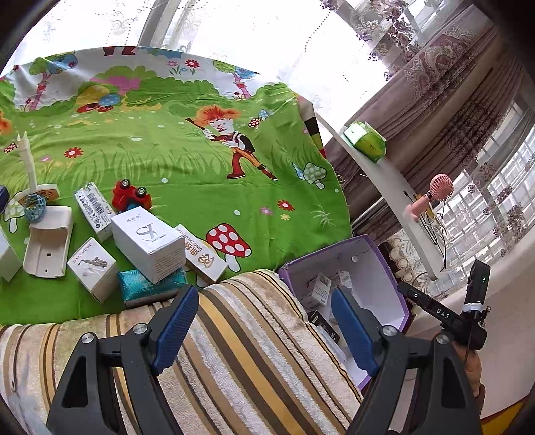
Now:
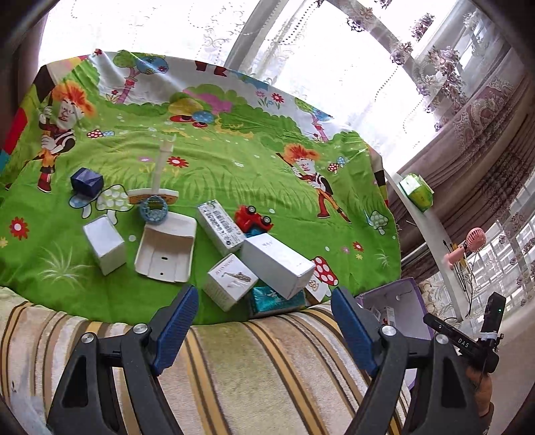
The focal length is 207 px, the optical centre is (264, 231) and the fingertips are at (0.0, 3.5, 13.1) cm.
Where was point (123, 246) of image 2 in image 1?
[11, 250]
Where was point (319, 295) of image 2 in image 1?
[215, 272]
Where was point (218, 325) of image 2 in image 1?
[86, 319]
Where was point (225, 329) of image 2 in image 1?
[85, 324]
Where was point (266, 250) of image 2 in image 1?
[128, 226]
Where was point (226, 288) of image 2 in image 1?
[82, 277]
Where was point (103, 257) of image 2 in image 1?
out of view
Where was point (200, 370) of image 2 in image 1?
[48, 369]
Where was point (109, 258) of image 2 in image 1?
[2, 265]
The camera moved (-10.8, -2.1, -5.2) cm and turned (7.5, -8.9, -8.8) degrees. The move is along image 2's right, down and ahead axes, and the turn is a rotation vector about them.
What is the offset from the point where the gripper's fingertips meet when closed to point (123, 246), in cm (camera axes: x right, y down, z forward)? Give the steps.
Same point in image 1: (11, 250)
Lens distortion: too large to triangulate
Depth ≈ 17.2 cm
Right of the camera ≈ -14.1 cm
Down from the camera ≈ 1.5 cm
Offset = (right, down, depth) - fingertips = (-14.1, 1.5, 17.2) - (0.0, 3.5, 13.1) = (-14.1, -2.0, 4.1) cm
Would the fingertips close on that exact spot? no
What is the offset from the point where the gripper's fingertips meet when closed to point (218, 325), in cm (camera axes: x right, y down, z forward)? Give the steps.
Same point in image 1: (86, 319)
Lens distortion: too large to triangulate
Depth ≈ 18.7 cm
Right of the camera ≈ -4.6 cm
Down from the camera ≈ 9.3 cm
Offset = (right, down, depth) - fingertips = (-4.6, 9.3, 18.7) - (0.0, 3.5, 13.1) = (-4.6, 5.8, 5.6) cm
Would the fingertips close on that exact spot? no
